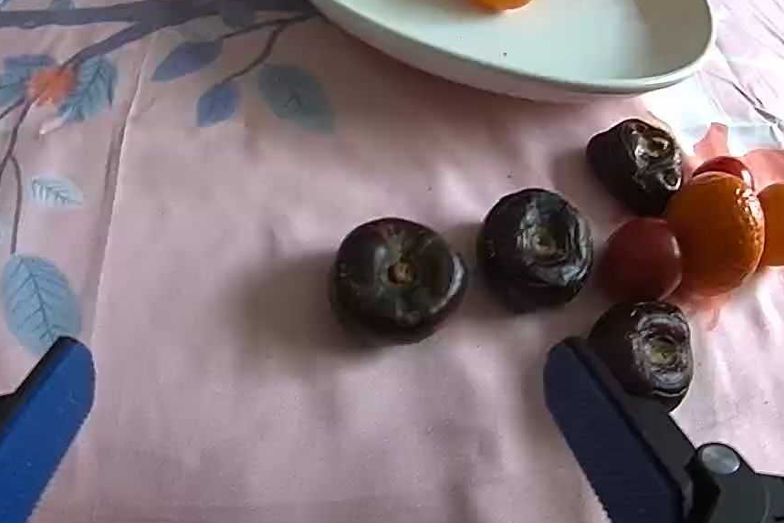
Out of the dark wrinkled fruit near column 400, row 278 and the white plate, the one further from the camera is the white plate.
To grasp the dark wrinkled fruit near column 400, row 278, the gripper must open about 4.0 cm.
